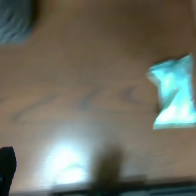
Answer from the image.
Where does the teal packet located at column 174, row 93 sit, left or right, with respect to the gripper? right
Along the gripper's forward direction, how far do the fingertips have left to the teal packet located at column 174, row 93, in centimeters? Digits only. 22.3
